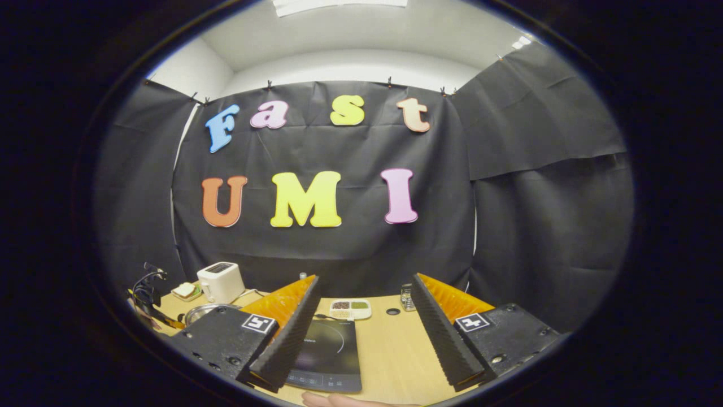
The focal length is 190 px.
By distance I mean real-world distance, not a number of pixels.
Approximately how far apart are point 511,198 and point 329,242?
35.64 inches

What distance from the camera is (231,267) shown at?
0.610 m

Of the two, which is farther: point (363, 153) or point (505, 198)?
point (363, 153)

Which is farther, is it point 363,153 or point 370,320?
point 363,153

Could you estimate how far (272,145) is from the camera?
883 mm

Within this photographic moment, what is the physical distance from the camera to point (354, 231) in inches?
34.47

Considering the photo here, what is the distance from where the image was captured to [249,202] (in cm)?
82.6

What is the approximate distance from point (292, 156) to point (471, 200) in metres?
1.024

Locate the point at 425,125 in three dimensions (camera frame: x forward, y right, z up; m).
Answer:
(0.947, 0.370, 0.558)

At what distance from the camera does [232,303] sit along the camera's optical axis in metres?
0.531

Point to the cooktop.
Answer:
(331,351)

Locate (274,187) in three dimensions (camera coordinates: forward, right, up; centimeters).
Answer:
(87.8, -47.3, 11.8)

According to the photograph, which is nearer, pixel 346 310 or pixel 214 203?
pixel 346 310

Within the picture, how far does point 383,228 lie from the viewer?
0.880 metres

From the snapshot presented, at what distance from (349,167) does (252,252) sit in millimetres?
724

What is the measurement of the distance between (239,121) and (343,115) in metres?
0.671

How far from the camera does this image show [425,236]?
2.912ft

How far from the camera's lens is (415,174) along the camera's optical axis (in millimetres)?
903
